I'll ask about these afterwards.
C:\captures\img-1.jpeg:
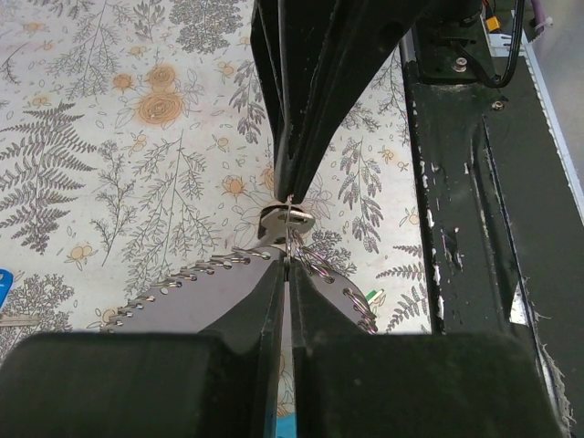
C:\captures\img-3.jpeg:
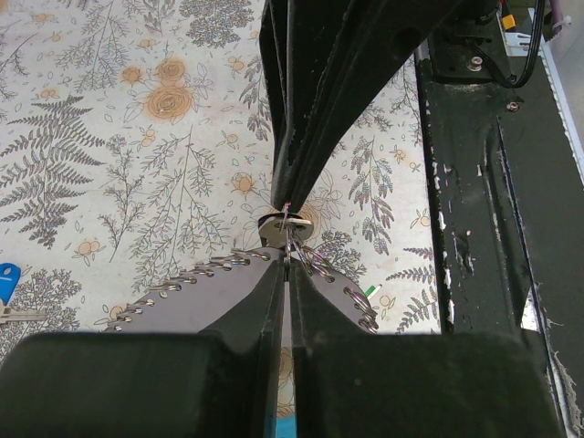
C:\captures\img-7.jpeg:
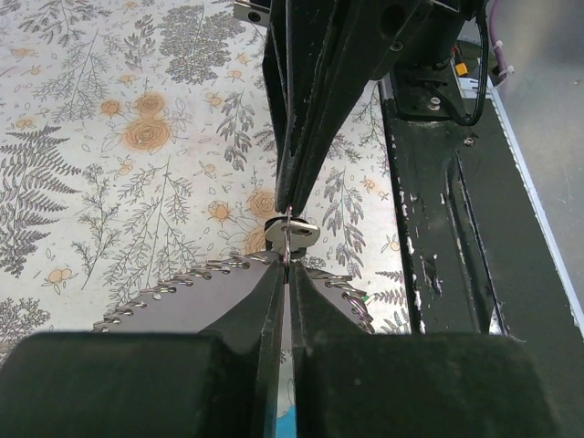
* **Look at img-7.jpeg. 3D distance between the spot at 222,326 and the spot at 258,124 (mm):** 298
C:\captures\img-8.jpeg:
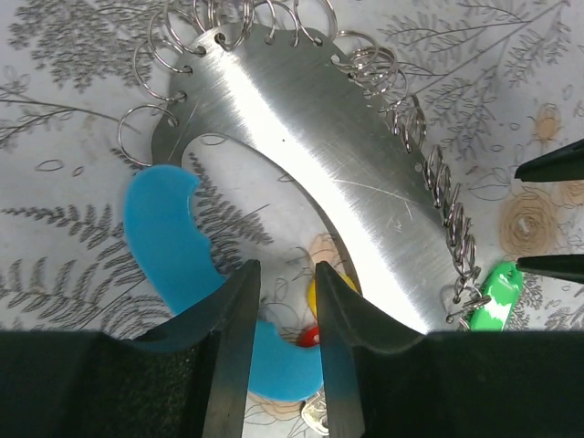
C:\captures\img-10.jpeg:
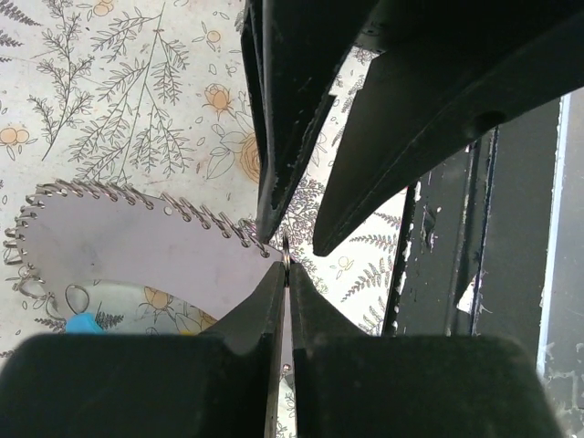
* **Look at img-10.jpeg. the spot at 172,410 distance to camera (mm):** 30
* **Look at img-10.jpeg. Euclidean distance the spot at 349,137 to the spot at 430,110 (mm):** 43
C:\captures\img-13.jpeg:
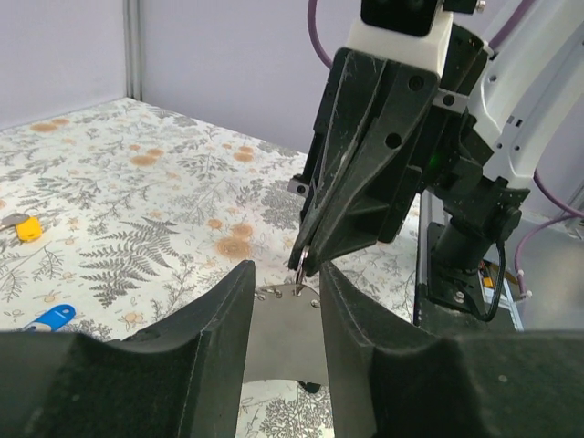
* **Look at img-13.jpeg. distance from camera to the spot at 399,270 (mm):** 484
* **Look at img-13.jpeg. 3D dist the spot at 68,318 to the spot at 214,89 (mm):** 639
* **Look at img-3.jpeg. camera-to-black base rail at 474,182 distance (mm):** 289
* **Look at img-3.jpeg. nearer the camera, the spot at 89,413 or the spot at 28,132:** spot at 89,413
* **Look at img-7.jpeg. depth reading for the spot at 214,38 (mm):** 421
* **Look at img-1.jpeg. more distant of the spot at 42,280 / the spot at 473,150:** spot at 473,150
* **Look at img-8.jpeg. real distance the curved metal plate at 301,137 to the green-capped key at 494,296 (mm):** 129
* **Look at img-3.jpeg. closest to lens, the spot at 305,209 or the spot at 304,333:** spot at 304,333
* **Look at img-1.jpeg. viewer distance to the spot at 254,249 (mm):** 158
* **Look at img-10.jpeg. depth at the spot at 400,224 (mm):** 263
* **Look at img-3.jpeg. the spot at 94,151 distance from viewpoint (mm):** 310
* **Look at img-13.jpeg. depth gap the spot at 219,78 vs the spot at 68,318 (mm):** 485
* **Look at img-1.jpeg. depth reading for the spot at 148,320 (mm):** 174
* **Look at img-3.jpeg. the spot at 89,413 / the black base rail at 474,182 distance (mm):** 311
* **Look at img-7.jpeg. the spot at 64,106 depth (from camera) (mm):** 354
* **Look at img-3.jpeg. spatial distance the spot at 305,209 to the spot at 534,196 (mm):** 183
